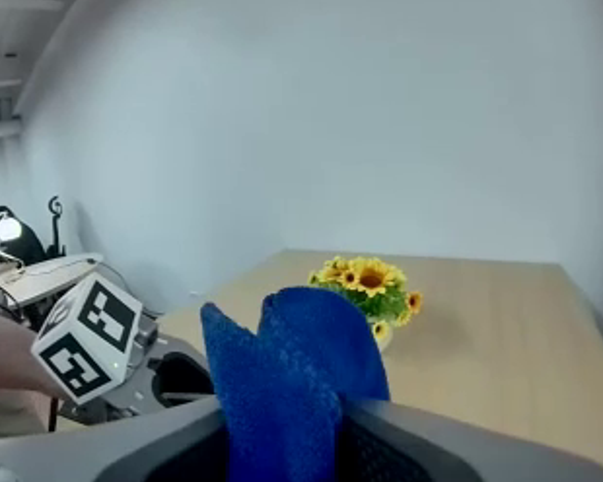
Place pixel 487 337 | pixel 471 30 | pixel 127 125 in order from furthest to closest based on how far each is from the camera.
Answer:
pixel 127 125 > pixel 471 30 > pixel 487 337

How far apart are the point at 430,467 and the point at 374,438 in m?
0.020

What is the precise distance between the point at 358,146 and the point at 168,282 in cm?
125.8

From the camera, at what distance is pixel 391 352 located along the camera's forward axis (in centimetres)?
47.8

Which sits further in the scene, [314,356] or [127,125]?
[127,125]

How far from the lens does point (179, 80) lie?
112.9 cm

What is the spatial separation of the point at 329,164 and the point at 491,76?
0.522 m

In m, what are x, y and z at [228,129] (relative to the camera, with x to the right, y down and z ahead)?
(-0.277, -0.427, 1.068)

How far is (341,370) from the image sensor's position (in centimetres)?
10.4

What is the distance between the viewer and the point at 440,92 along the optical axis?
2.280 ft

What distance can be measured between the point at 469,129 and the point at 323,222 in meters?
0.522

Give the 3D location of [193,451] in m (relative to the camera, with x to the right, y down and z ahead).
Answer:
(-0.029, 0.057, 0.066)

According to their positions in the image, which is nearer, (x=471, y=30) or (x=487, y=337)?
(x=487, y=337)

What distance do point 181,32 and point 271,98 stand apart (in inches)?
23.23

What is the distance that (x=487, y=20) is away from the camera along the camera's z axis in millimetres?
580

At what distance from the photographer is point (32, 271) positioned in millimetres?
1370

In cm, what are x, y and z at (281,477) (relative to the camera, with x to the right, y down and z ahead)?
(-0.6, 7.2, 7.5)

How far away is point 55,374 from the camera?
19.3cm

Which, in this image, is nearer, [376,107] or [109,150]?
[376,107]

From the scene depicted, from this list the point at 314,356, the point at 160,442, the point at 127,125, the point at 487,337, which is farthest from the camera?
the point at 127,125

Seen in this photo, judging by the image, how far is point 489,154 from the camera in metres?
0.677

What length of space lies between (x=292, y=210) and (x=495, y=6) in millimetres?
863

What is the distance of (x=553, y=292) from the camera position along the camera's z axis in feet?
1.813
